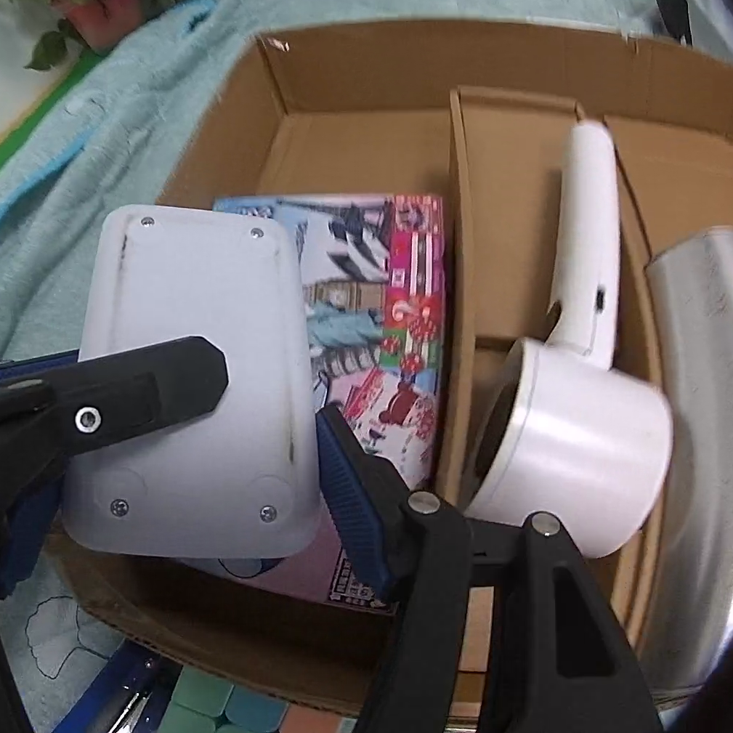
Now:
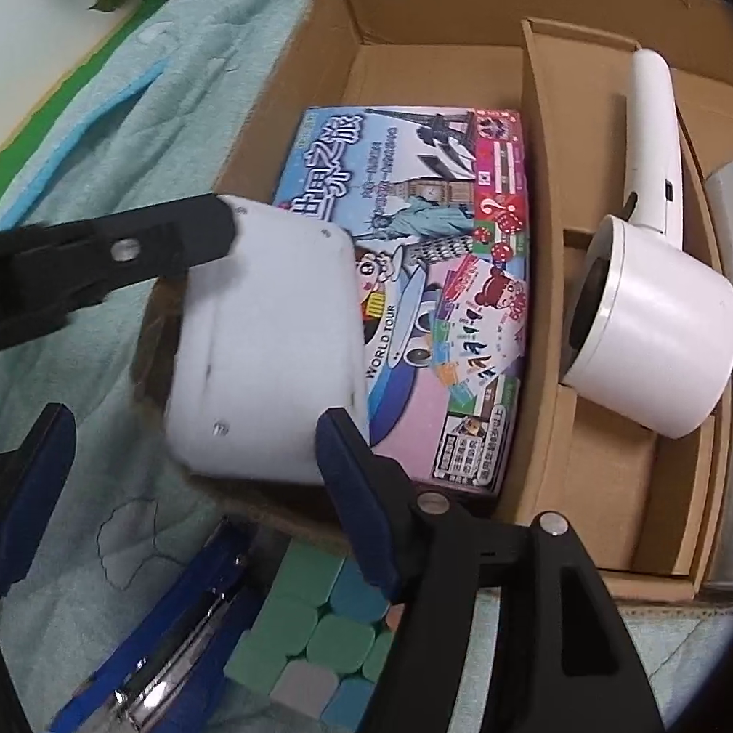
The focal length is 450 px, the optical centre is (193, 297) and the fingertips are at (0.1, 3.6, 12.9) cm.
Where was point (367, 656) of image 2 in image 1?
out of view
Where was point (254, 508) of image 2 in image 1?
[155, 626]
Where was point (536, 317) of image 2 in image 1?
[445, 434]
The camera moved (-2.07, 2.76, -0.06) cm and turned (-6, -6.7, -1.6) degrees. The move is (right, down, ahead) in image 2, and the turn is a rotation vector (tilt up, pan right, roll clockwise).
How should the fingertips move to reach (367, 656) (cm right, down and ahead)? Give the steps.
Match in image 1: out of view, so can't triangulate
Depth by eye ≈ 8.5 cm
Right of the camera ≈ 4.7 cm
Down from the camera ≈ 9.7 cm
Offset = (right, down, depth) - fingertips = (4.7, 9.7, 8.5) - (0.1, 3.6, 12.9) = (4.6, 6.1, -4.4) cm
Would closing now pinch that exact spot? no
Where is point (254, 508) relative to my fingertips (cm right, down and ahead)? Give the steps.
Match in image 1: (155, 626)
Lens distortion: too large to triangulate
Depth by eye ≈ 11.4 cm
Right of the camera ≈ 1.7 cm
Down from the camera ≈ 5.9 cm
Offset = (right, down, depth) - fingertips = (1.7, 5.9, 11.4) - (0.1, 3.6, 12.9) = (1.6, 2.3, -1.5) cm
Would closing now pinch that exact spot? maybe
